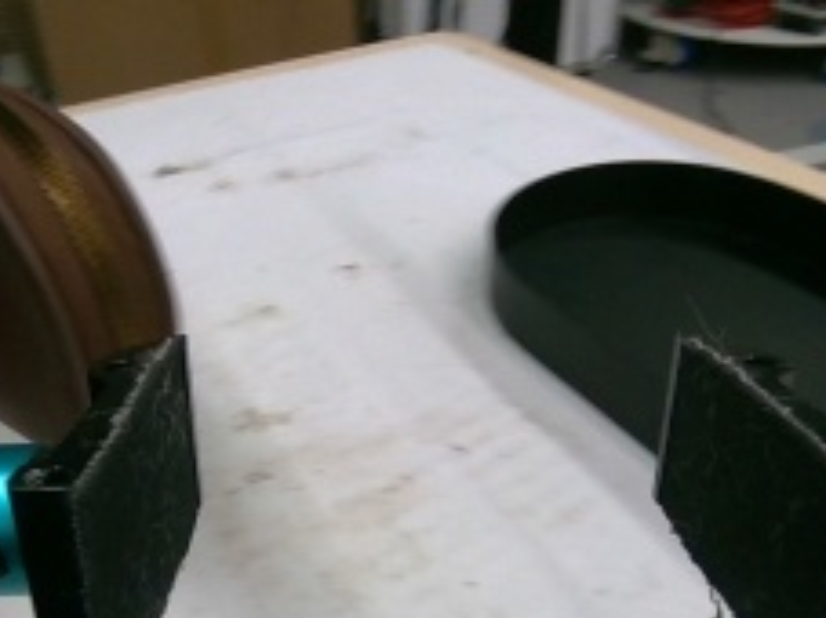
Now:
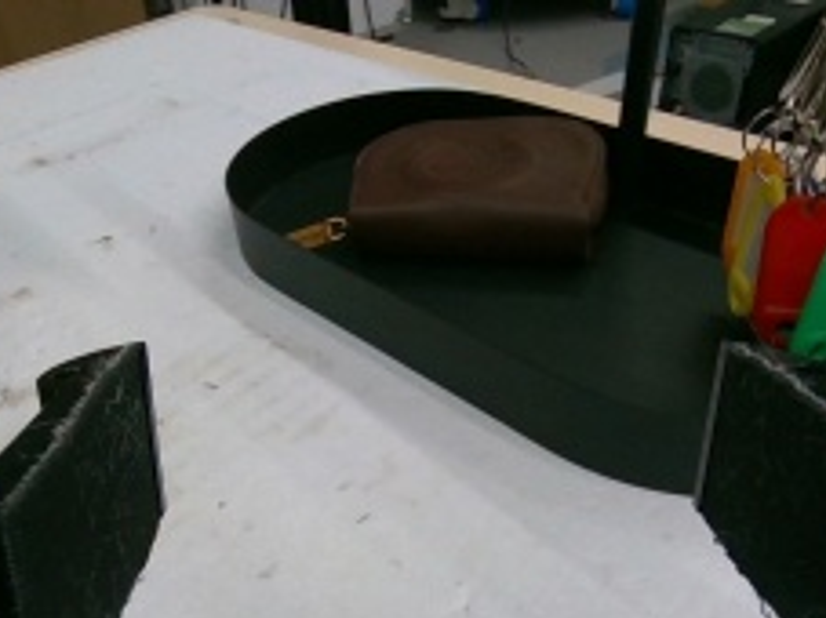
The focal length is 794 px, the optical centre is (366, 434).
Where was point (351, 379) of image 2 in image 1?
[608, 471]
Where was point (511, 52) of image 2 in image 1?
[709, 103]
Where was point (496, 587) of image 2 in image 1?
out of view
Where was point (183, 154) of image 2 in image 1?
[428, 189]
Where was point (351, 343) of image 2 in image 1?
[608, 430]
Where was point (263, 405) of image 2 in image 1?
[515, 481]
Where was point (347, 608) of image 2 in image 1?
out of view
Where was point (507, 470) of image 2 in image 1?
hidden
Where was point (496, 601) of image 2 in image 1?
out of view
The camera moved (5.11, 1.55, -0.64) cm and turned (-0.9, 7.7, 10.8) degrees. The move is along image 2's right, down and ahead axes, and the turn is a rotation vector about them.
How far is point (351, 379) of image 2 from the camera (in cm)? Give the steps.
Match in image 1: (608, 471)
Lens distortion: small
Corrected for the turn = (608, 471) rotated by (0.9, -7.7, -10.8) degrees = (497, 423)
Disparity in x = 497 - 351 = 146 px
Pixels from centre = 497 - 366 = 131 px
Depth = (focal length * move right - pixels from centre * move ahead) / disparity = (794 * 5.11 - 131 * (-0.64)) / 146 = (4057.34 - (-83.84)) / 146 = 4141.18 / 146 = 28.4 cm
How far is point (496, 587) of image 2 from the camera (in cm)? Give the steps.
Match in image 1: out of view, so can't triangulate
Depth ~ 21.2 cm
